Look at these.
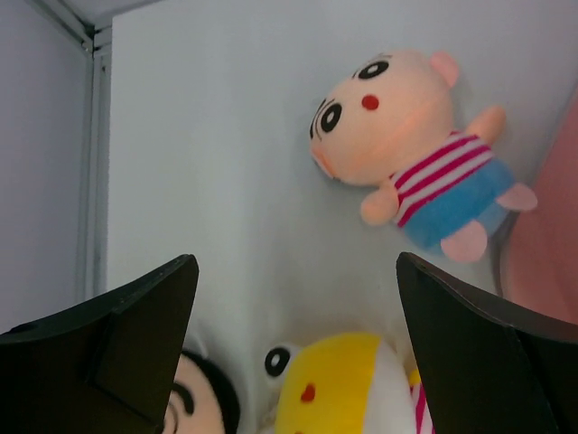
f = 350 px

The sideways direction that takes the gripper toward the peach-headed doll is right.
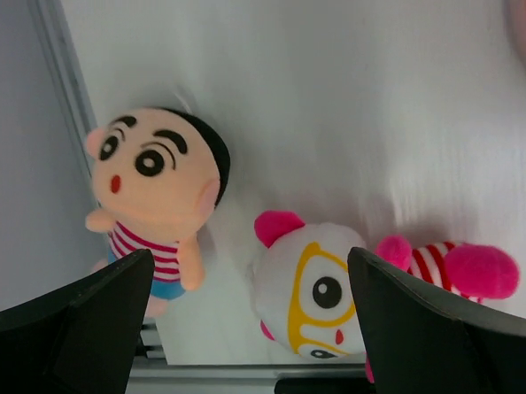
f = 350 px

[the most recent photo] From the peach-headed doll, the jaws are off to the right as seen in the photo.
